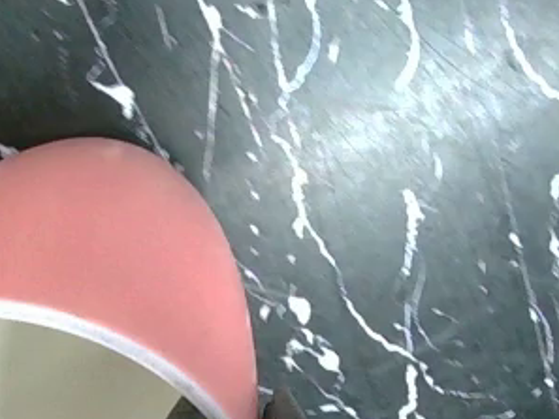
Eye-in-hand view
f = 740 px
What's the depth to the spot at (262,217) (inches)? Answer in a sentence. From where the picture was taken, the spot at (262,217) is about 8.5 in away.
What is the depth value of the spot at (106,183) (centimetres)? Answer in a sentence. The z-distance from the camera to the spot at (106,183) is 14.7 cm.
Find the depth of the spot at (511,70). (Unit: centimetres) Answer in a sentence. The distance from the camera to the spot at (511,70) is 21.1 cm.
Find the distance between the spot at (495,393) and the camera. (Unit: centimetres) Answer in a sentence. The spot at (495,393) is at a depth of 25.2 cm.
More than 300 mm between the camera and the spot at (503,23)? No.
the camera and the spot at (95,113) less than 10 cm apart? No.
